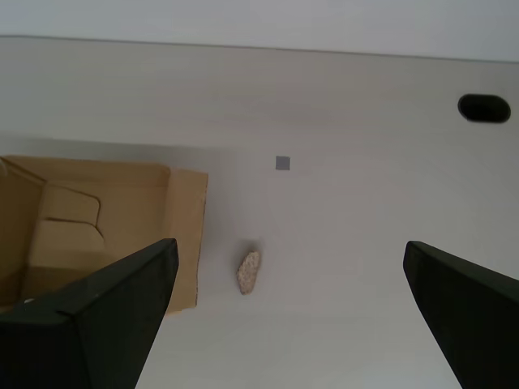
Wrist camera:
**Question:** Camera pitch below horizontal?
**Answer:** 74°

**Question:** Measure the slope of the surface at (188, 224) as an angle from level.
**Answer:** 37°

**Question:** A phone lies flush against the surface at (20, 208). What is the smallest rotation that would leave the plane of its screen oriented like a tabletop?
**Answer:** 88°

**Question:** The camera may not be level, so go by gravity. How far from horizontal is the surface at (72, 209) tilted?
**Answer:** 1°

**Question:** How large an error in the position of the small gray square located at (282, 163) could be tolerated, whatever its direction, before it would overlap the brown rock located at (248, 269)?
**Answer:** 14.9 cm

